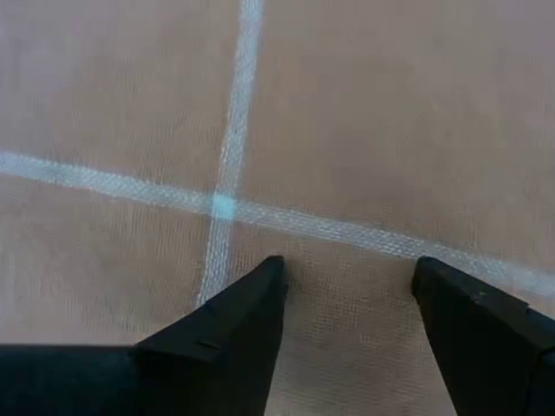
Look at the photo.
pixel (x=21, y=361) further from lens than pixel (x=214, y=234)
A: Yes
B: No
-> B: No
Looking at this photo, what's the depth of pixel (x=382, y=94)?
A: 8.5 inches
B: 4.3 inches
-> B: 4.3 inches
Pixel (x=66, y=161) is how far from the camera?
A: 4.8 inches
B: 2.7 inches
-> A: 4.8 inches
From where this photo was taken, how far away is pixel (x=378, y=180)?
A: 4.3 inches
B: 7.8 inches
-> A: 4.3 inches
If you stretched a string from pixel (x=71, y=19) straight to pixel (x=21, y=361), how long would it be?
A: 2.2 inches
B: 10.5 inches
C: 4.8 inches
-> C: 4.8 inches
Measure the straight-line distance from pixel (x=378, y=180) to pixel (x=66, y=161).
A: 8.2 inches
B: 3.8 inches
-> B: 3.8 inches
